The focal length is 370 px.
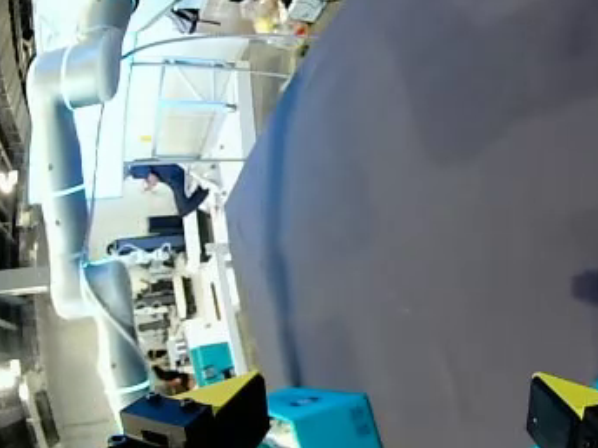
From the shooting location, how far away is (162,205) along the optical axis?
16.438 feet

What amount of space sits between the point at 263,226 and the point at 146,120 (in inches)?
140.59

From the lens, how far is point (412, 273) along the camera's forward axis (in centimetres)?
44.3

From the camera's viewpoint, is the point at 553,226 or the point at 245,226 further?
the point at 245,226

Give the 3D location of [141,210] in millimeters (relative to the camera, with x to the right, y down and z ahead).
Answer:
(-2354, -207, 5095)

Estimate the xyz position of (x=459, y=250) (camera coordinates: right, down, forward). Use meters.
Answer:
(0.174, 0.029, 0.372)

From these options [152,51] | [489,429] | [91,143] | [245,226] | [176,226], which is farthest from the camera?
[176,226]

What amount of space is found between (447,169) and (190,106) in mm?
3457

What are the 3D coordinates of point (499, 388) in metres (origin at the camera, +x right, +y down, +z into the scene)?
(0.205, 0.178, 0.320)

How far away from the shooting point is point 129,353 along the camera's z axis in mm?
693

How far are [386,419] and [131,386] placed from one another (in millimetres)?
527

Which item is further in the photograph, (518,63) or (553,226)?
(518,63)

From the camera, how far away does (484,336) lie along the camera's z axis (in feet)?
1.119

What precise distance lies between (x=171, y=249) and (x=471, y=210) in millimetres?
4361

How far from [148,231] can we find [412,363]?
14.425 ft

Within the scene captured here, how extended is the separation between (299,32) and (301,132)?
212.5 cm

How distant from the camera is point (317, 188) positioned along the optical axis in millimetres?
664

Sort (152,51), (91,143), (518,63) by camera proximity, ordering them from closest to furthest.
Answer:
1. (518,63)
2. (91,143)
3. (152,51)

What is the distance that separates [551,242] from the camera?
269 millimetres

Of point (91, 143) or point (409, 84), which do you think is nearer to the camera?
point (409, 84)

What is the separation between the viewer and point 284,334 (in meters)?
0.868

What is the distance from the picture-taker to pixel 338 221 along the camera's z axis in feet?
1.978

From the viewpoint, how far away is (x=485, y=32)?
320 millimetres
